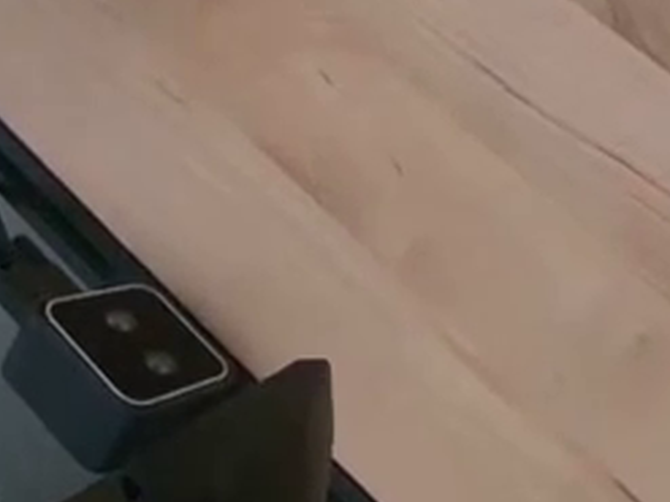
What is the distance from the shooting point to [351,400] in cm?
27.0

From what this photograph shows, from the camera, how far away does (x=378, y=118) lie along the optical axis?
0.262m

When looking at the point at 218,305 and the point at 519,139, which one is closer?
the point at 519,139

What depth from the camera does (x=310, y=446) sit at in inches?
3.74

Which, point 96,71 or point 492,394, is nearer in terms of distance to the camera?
point 492,394

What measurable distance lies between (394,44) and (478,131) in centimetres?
3.7

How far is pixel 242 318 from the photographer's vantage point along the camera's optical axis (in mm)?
287

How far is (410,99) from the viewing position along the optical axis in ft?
0.840

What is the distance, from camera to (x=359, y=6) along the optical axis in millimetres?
263

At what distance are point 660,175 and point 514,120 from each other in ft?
0.143

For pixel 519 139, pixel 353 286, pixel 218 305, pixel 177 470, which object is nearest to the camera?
pixel 177 470

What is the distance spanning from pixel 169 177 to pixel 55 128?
0.167 feet

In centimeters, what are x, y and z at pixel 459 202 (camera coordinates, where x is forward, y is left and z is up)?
(25.0, -3.6, 1.4)

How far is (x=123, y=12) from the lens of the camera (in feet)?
0.999

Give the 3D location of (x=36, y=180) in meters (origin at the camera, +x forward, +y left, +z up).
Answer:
(0.325, 0.102, 0.025)

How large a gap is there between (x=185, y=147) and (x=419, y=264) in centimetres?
8.9

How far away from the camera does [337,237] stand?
0.270 m

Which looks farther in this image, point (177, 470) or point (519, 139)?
point (519, 139)

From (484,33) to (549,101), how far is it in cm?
2.8

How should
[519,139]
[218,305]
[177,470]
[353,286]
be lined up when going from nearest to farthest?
[177,470]
[519,139]
[353,286]
[218,305]

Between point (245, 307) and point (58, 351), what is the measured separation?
5.9 cm

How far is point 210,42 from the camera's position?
0.289m

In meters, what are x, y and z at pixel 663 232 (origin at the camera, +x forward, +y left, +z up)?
(0.223, -0.087, 0.005)
